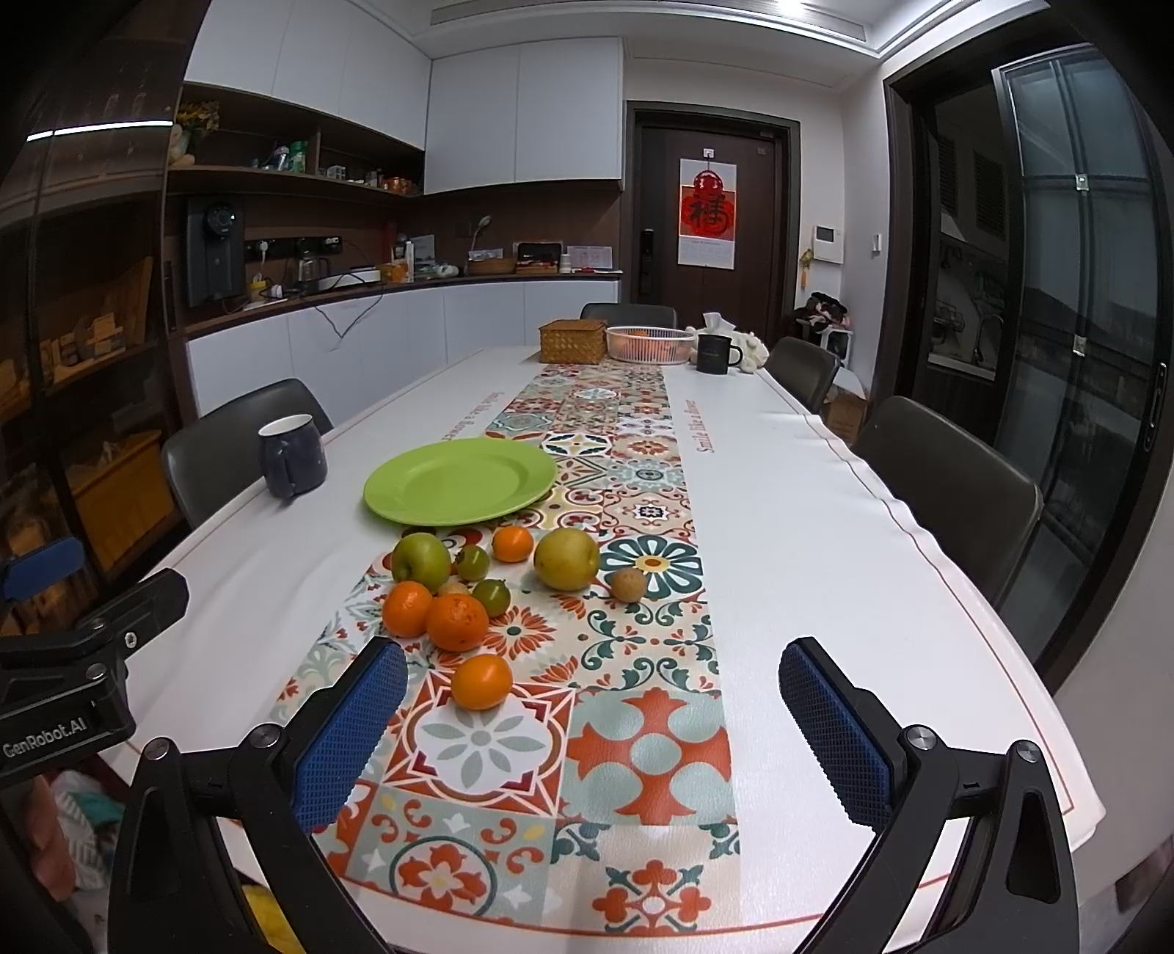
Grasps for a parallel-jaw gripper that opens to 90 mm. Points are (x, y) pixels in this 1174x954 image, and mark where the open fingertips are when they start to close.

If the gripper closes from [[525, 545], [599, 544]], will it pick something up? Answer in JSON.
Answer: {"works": false, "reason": "misses"}

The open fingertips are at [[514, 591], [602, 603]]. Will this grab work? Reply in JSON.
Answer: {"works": false, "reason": "misses"}

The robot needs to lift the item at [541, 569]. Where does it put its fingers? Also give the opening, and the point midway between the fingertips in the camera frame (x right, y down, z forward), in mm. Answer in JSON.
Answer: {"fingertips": [[526, 575], [606, 569]], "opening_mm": 62, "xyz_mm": [-21, 52, 348]}

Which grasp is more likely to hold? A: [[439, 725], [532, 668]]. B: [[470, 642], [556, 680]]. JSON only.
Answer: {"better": "A", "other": "misses"}

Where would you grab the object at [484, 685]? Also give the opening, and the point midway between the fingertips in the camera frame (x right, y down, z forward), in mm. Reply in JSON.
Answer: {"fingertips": [[441, 703], [526, 686]], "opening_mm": 53, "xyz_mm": [-66, 114, 250]}

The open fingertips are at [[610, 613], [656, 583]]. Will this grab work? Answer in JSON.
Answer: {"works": true}

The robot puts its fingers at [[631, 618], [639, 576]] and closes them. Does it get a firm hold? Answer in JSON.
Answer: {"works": true}

